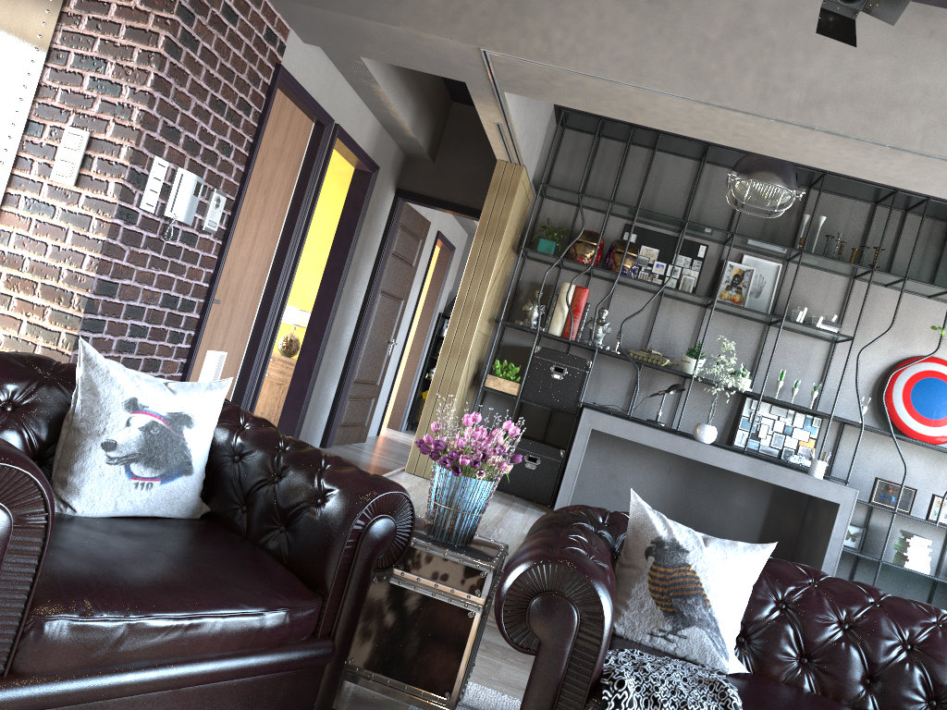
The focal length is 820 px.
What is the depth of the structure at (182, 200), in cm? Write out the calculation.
Opposite edges: (189, 171), (168, 241)
Actual span: about 37.4 cm
Span in the image = sqrt((189 - 168)^2 + (241 - 171)^2) = 73 px
Distance from the camera = focal length * actual span / span in the image = 820 * 37.4 / 73 = 420.1 cm
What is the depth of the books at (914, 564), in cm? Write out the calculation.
Opposite edges: (892, 560), (930, 566)
Actual span: about 30.4 cm
Span in the image = sqrt((930 - 892)^2 + (566 - 560)^2) = 38 px
Distance from the camera = focal length * actual span / span in the image = 820 * 30.4 / 38 = 656.0 cm
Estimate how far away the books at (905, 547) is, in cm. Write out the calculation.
Opposite edges: (892, 547), (930, 547)
Actual span: about 30.4 cm
Span in the image = 930 - 892 = 38 px
Distance from the camera = focal length * actual span / span in the image = 820 * 30.4 / 38 = 656.0 cm
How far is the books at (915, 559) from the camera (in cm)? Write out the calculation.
Opposite edges: (893, 558), (930, 563)
Actual span: about 29.7 cm
Span in the image = sqrt((930 - 893)^2 + (563 - 558)^2) = 37 px
Distance from the camera = focal length * actual span / span in the image = 820 * 29.7 / 37 = 658.2 cm
